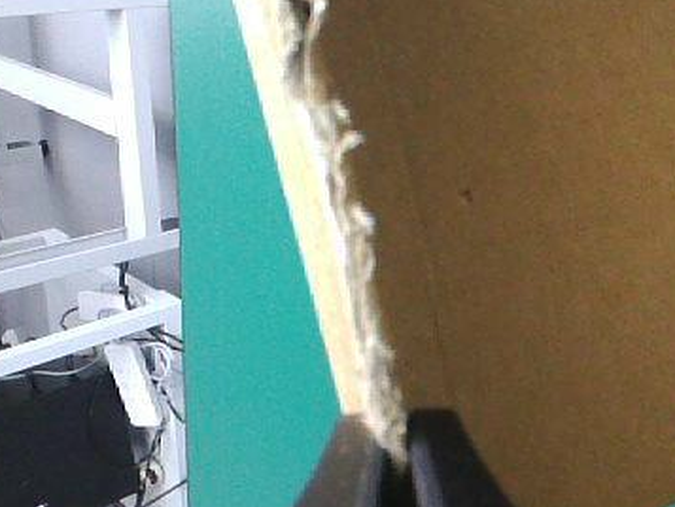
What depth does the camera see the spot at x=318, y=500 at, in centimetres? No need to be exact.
9 centimetres
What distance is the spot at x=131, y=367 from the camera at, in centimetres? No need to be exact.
222 centimetres
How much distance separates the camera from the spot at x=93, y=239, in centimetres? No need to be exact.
214 centimetres
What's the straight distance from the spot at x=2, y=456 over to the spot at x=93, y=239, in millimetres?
512 millimetres
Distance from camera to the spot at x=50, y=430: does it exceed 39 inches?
yes
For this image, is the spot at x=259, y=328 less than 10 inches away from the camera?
no
